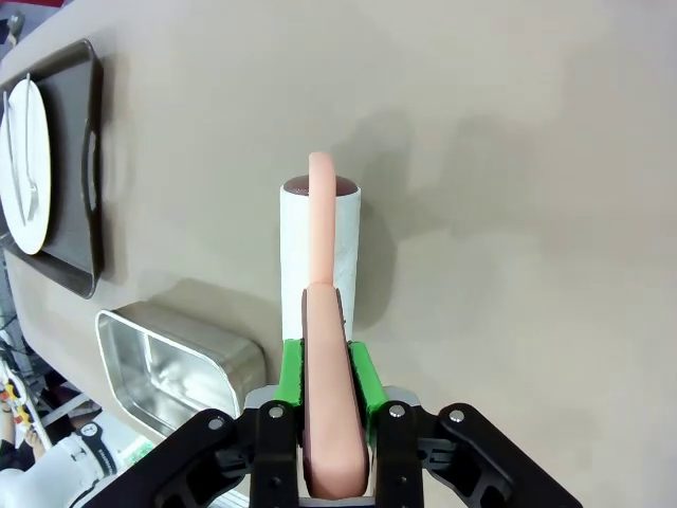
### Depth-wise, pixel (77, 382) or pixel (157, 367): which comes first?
Pixel (157, 367)

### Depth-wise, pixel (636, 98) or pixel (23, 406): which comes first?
Pixel (636, 98)

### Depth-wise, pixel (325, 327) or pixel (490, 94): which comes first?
Pixel (325, 327)

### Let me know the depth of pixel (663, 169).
15.6cm

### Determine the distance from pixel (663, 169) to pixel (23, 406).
211.0cm

